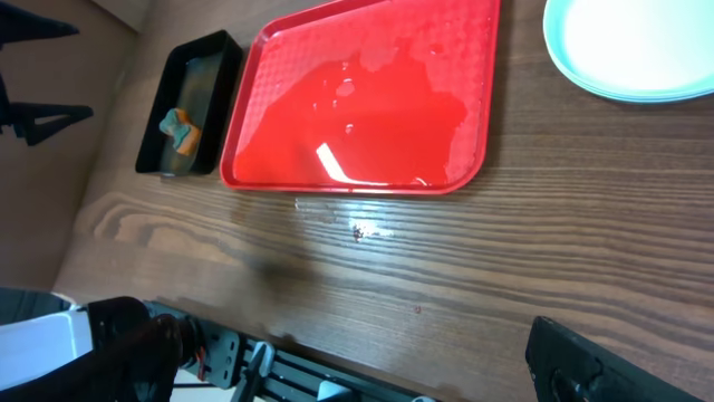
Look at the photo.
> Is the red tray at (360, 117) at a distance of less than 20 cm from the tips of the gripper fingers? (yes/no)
No.
